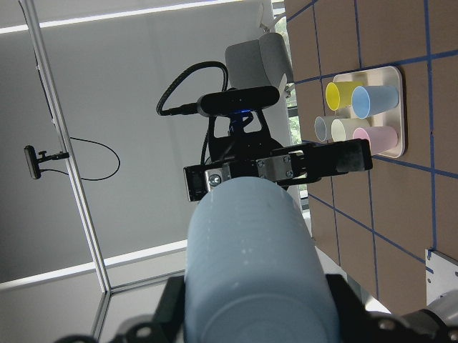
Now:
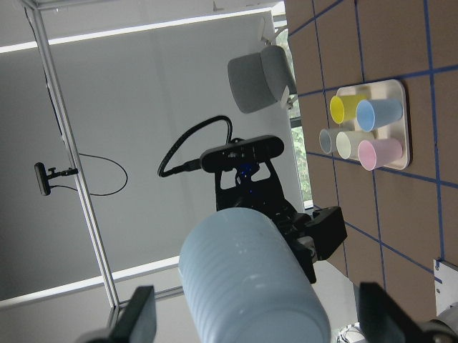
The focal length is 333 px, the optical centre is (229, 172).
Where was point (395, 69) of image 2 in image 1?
[392, 55]
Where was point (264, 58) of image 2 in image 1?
[263, 45]
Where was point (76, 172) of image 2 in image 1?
[67, 156]
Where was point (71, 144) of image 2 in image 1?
[62, 128]
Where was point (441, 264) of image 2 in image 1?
[432, 254]
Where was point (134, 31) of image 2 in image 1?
[129, 15]
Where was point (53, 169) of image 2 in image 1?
[43, 153]
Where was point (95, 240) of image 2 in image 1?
[87, 225]
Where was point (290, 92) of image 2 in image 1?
[287, 80]
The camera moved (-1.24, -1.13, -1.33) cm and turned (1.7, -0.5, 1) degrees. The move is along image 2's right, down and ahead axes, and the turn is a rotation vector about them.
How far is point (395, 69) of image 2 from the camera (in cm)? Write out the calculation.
Match in image 1: (392, 55)
Lens distortion: small
Without the rotation = (392, 55) rotated by (-1.7, 0.5, -1) degrees = (392, 63)
Shift in y = 63 - 69 = -6 px, too small to triangulate
Depth ≈ 78.3 cm
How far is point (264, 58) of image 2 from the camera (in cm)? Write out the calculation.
Match in image 1: (263, 45)
Lens distortion: small
Without the rotation = (263, 45) rotated by (-1.7, 0.5, -1) degrees = (263, 55)
Shift in y = 55 - 58 = -3 px, too small to triangulate
Depth ≈ 218.4 cm
